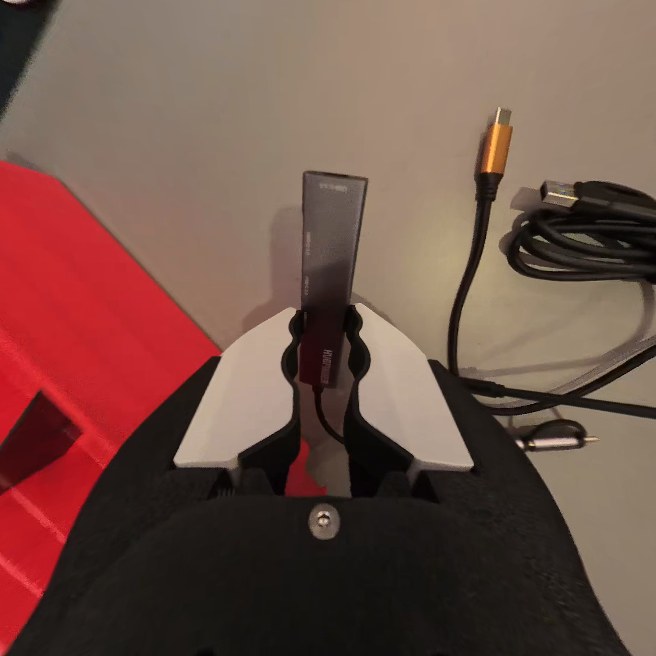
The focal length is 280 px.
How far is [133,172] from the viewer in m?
0.18

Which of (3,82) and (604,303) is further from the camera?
(3,82)

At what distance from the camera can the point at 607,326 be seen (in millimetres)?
147

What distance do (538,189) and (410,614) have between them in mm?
175

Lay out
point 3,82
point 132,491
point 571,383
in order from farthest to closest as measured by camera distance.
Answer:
point 3,82 → point 571,383 → point 132,491

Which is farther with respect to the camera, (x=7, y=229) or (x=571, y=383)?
(x=571, y=383)

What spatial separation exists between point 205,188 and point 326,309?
122mm

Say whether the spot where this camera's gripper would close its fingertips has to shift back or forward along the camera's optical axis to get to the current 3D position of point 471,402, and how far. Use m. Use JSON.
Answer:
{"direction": "back", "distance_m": 0.066}

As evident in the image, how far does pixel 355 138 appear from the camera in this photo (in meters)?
0.15

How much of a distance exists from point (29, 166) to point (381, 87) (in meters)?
0.25

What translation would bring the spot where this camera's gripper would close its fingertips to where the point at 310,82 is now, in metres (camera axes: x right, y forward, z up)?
(-0.008, 0.003, 0.123)

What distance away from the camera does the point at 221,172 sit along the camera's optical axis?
0.17 metres

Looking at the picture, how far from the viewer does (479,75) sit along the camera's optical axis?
0.432 feet

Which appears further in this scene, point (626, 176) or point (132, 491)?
point (626, 176)

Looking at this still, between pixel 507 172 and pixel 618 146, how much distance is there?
0.05m

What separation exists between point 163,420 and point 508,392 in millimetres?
156

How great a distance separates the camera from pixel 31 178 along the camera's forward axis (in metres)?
0.17

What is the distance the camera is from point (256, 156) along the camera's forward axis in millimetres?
162

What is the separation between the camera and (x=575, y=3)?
4.67 inches

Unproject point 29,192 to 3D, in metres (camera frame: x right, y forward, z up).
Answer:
(-0.173, 0.159, 0.078)

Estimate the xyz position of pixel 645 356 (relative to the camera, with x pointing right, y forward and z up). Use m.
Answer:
(0.160, 0.139, -0.014)

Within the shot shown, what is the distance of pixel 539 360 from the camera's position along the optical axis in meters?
0.16

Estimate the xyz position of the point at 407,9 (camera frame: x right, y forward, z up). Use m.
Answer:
(0.038, 0.131, 0.152)

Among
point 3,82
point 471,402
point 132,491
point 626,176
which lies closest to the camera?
point 132,491

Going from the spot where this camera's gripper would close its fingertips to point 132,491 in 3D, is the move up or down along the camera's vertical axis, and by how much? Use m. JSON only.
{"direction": "down", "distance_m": 0.042}

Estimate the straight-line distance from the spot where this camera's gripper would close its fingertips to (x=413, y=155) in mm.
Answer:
95

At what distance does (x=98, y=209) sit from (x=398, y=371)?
23.2 centimetres
